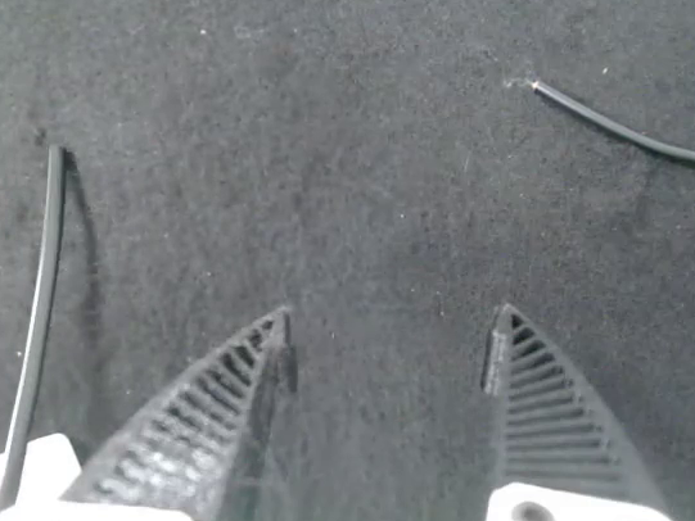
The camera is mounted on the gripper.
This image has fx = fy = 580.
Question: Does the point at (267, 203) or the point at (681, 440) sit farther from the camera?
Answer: Farther: the point at (267, 203)

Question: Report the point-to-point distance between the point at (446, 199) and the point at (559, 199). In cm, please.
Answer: About 3.0 cm apart.

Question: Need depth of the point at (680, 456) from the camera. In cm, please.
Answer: About 14.5 cm.

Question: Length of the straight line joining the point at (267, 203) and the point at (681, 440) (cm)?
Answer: 12.7 cm

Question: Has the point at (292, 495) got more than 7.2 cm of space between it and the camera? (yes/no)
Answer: yes

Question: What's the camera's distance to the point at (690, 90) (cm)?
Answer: 15.5 cm from the camera.

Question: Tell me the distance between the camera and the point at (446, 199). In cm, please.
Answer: 16.5 cm.

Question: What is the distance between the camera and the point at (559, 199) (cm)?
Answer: The camera is 15.9 cm from the point at (559, 199).

